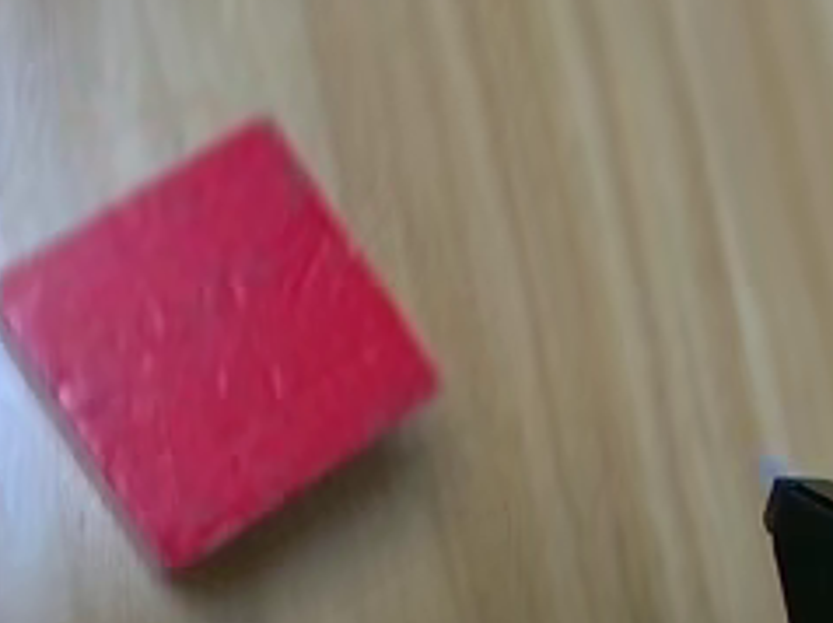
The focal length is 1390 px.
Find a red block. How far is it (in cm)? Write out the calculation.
Position in the image: (208, 330)
Endpoints: (123, 205), (308, 486)
Span in the image = √((308 − 123)² + (486 − 205)²) = 336 px
Physical span ≈ 3.9 cm
Distance = focal length × physical span ÷ span in the image = 1390 × 3.9 ÷ 336 = 16.1 cm
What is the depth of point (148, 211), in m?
0.161
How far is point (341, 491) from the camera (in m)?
0.199
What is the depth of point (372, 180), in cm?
20.4
